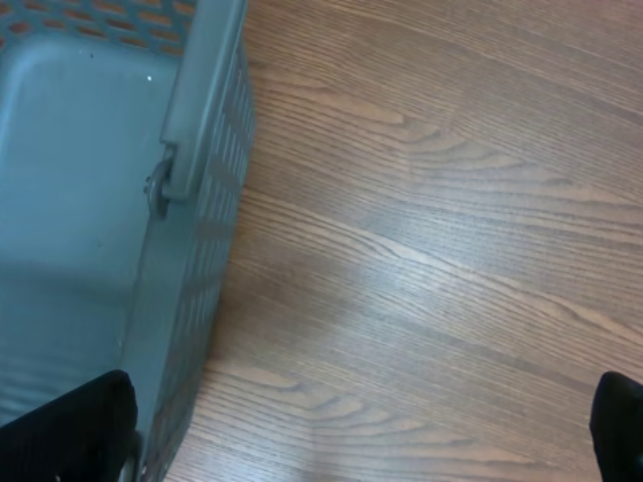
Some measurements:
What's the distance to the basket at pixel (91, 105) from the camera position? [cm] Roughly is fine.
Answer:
40
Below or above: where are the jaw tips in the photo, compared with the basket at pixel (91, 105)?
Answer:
below
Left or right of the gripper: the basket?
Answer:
left
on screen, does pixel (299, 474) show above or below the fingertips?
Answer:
below
